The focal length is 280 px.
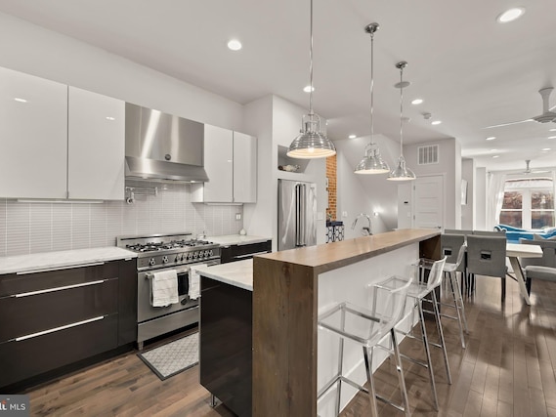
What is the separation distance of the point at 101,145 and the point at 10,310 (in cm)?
145

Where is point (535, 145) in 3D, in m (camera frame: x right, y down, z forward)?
(6.11, -1.48, 6.66)

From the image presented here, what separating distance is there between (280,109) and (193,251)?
2.29 m

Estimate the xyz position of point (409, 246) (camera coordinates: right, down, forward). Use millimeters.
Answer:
(1424, 412, 3017)

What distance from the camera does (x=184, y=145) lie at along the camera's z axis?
3.15 m

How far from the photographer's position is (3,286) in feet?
6.07

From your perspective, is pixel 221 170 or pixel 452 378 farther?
pixel 221 170

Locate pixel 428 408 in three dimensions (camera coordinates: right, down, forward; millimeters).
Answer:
(1000, 1333, 1858)

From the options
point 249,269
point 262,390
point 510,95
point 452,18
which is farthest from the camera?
point 510,95

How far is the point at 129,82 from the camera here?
9.84ft

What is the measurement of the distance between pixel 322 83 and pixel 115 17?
2.25m

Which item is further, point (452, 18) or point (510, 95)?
point (510, 95)

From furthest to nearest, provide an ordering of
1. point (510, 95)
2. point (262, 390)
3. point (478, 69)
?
point (510, 95)
point (478, 69)
point (262, 390)

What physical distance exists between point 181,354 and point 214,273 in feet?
4.06

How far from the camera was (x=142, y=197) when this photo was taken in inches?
123

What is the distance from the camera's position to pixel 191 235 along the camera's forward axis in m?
3.52

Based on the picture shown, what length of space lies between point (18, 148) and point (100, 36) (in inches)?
50.4

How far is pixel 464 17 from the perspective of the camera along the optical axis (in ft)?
7.43

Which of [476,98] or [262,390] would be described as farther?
[476,98]

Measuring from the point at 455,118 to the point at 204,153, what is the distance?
4.24 metres

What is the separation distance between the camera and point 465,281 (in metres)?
4.35

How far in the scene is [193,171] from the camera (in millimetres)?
3206

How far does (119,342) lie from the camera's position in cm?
241
